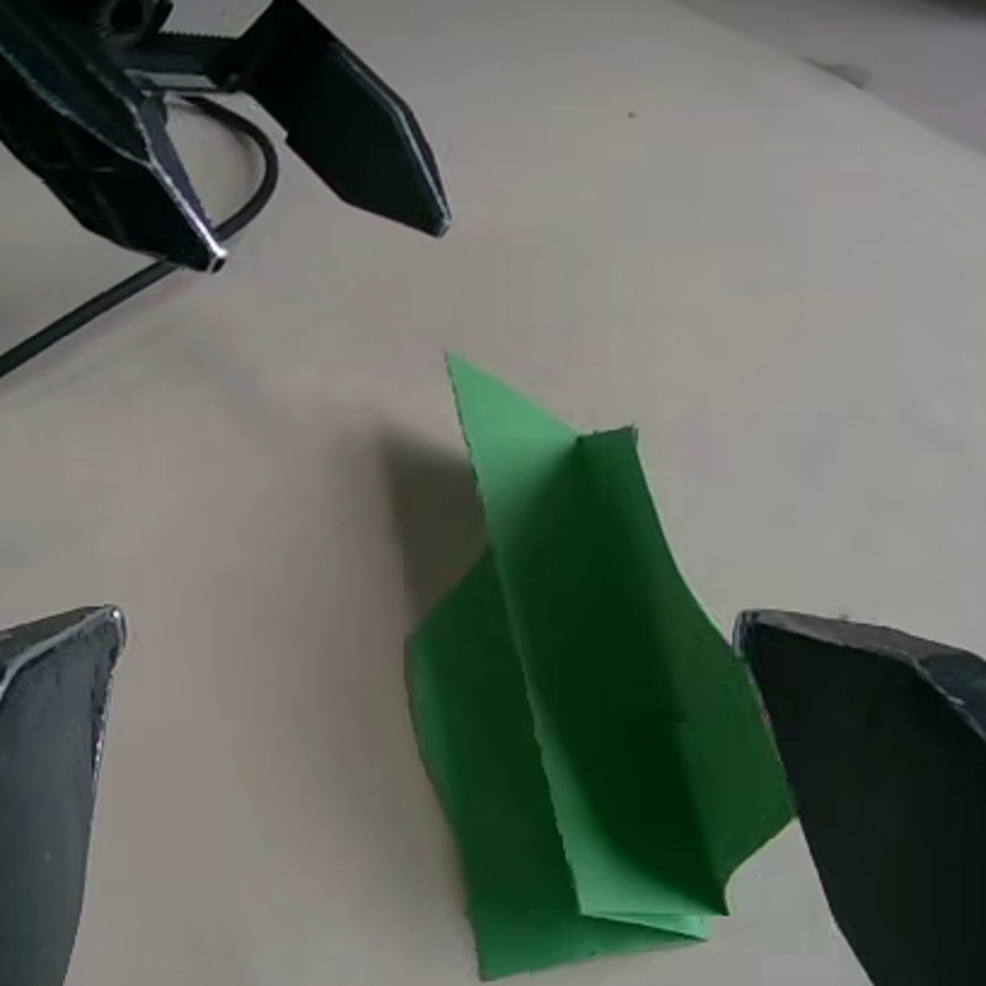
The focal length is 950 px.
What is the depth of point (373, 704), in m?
0.208
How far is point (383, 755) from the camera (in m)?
0.200
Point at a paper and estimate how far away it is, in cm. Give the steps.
Location: (586, 716)
Edges: (499, 383), (651, 945)
Size in pixels = sqrt((651 - 499)**2 + (945 - 383)**2) = 582 px
Real size ~ 13.1 cm
Distance from the camera = focal length * real size / size in pixels = 950 * 13.1 / 582 = 21.4 cm
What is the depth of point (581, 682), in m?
0.202
